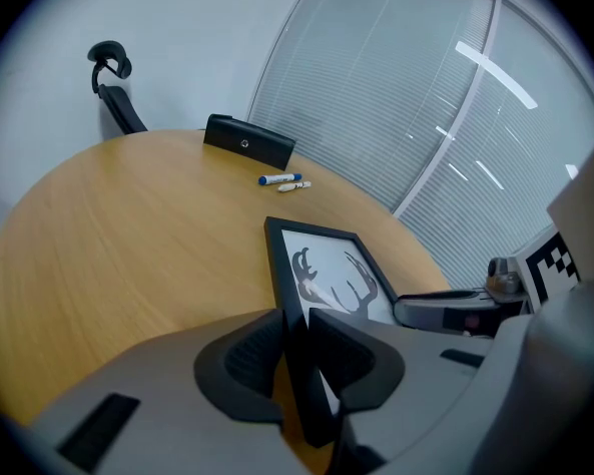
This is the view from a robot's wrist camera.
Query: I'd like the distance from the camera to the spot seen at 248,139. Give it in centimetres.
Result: 33.4 cm
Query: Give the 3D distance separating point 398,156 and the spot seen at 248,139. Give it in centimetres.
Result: 65.8 cm
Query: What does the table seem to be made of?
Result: It seems to be made of light-coloured wood or a wood-look laminate.
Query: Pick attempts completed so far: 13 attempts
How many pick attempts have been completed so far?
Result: 13 attempts
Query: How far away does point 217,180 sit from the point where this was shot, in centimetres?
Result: 21.6 cm
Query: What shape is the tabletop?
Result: The tabletop looks round, with a curved edge.
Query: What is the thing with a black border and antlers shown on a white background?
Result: A framed picture
